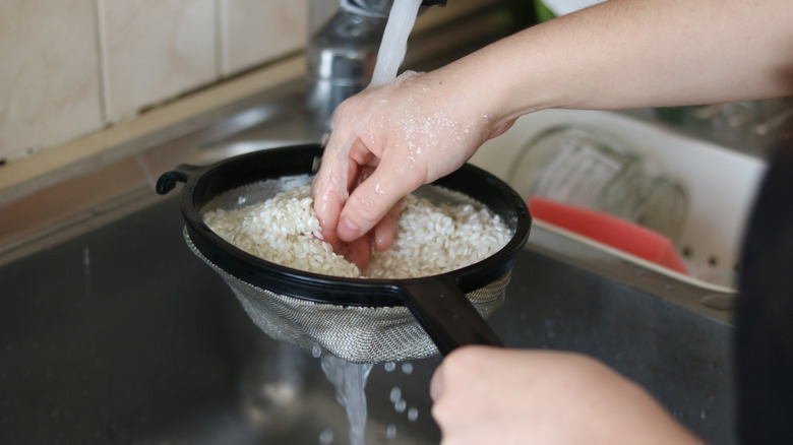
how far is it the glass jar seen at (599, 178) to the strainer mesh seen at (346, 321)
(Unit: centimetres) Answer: about 41.9 centimetres
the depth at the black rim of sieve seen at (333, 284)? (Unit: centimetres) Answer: about 62.0 centimetres
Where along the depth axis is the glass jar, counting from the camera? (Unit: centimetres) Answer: about 102.5 centimetres
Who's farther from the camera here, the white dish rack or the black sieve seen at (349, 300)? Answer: the white dish rack
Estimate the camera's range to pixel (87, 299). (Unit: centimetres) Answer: about 80.3 centimetres
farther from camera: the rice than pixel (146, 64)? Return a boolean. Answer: false
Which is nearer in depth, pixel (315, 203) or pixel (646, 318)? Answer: pixel (315, 203)
